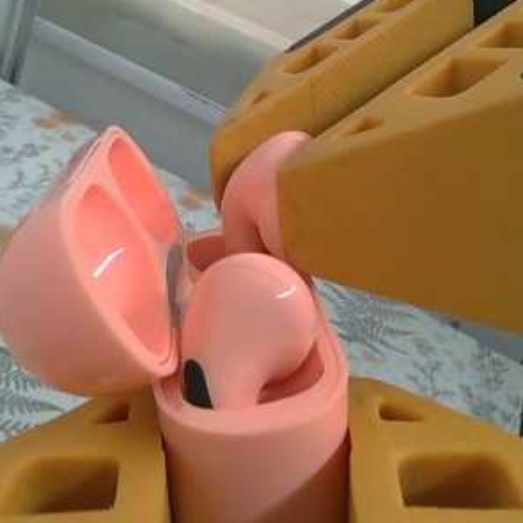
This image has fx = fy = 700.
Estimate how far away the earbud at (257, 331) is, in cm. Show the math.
Real size ≈ 1.4 cm
Endpoints: (183, 331), (316, 331)
Size in the image = 316 − 183 = 133 px
Distance from the camera = focal length × real size / size in the image = 700 × 1.4 / 133 = 7.4 cm
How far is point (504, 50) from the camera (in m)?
0.095
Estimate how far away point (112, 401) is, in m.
0.079
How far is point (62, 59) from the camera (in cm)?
96.2
